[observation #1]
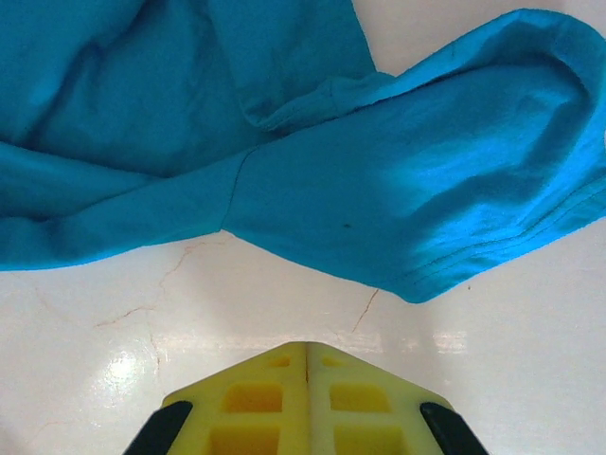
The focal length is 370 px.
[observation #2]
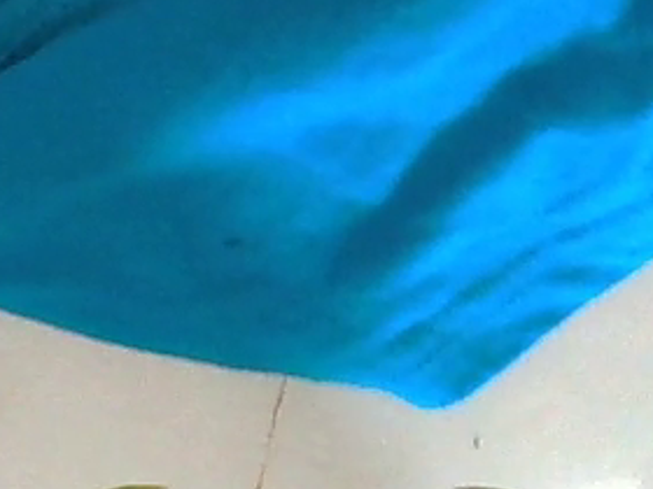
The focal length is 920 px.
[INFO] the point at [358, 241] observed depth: 17 cm
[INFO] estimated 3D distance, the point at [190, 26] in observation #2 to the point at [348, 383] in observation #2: 8 cm
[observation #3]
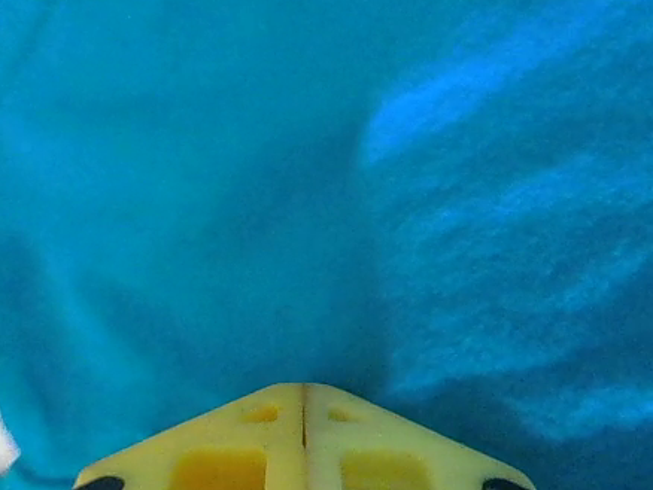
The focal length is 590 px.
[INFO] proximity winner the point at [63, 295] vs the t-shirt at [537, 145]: the t-shirt at [537, 145]
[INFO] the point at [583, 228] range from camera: 8 cm
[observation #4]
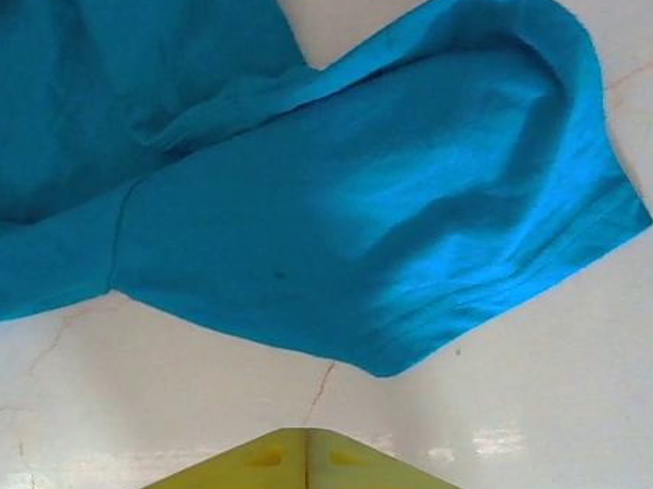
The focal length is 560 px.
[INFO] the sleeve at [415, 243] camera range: 19 cm
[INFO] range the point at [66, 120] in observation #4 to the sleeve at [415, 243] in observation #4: 13 cm
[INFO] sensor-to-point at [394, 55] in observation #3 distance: 8 cm
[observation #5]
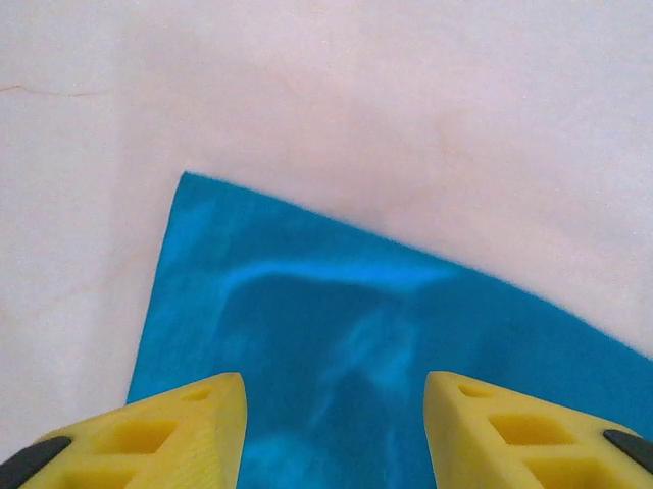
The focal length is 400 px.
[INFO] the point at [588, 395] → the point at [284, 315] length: 9 cm
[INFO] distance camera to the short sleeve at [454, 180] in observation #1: 17 cm
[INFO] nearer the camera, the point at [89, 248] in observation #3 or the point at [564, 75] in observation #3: the point at [564, 75] in observation #3
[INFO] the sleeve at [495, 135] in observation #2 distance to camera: 16 cm
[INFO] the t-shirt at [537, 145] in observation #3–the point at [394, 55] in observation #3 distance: 2 cm
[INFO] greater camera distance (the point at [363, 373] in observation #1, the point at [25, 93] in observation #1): the point at [25, 93] in observation #1
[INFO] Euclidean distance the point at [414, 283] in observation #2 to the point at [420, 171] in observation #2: 2 cm
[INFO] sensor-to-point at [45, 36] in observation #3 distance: 11 cm
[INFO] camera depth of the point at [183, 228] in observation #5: 12 cm
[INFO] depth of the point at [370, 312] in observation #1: 20 cm
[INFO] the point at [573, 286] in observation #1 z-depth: 18 cm
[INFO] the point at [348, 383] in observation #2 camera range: 18 cm
